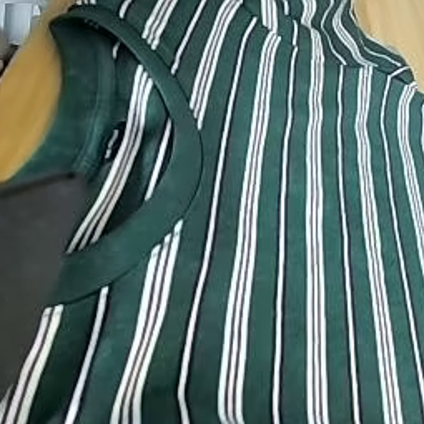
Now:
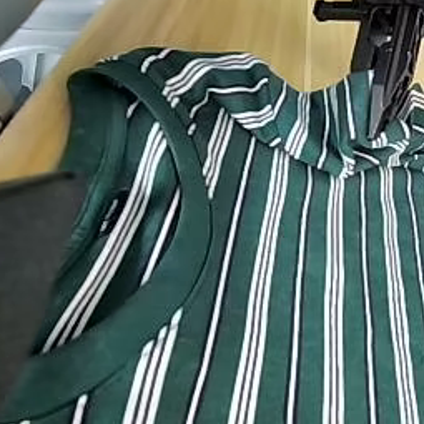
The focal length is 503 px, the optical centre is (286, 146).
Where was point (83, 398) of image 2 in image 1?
[105, 289]
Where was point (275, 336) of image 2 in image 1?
[264, 242]
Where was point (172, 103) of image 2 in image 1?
[152, 46]
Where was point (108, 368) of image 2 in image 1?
[124, 266]
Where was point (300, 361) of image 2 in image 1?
[286, 262]
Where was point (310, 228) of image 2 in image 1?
[291, 155]
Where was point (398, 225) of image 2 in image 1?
[371, 153]
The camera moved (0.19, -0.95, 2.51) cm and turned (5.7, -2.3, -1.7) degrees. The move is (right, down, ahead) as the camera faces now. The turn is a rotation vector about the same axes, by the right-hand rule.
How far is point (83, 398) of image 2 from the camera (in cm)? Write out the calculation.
Match in image 1: (105, 289)
Lens distortion: small
Corrected for the turn = (105, 289) rotated by (-5.7, 2.3, 1.7) degrees = (117, 337)
Shift in y = 337 − 398 = -61 px
Pixels from centre = 337 − 146 = 191 px
Depth = (focal length × move down − pixels from centre × move ahead) ÷ shift = (503 × (-0.95) − 191 × 2.51) ÷ (-61) = (-477.85 − 479.41) ÷ (-61) = -957.26 ÷ (-61) = 15.7 cm
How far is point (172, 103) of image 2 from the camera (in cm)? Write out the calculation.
Match in image 1: (152, 46)
Lens distortion: small
Corrected for the turn = (152, 46) rotated by (-5.7, 2.3, 1.7) degrees = (177, 94)
Shift in y = 94 − 103 = -9 px, too small to triangulate
Depth by eye ≈ 26.4 cm
